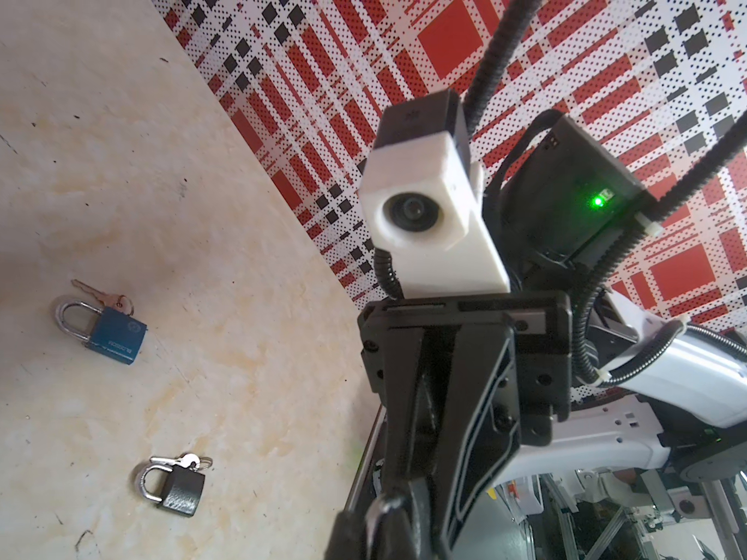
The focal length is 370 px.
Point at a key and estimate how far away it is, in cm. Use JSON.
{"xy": [112, 301], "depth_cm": 32.3}
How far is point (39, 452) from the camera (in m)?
0.246
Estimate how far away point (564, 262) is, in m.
0.209
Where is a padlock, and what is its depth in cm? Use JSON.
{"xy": [116, 335], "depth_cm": 30.2}
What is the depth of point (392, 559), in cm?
7.5
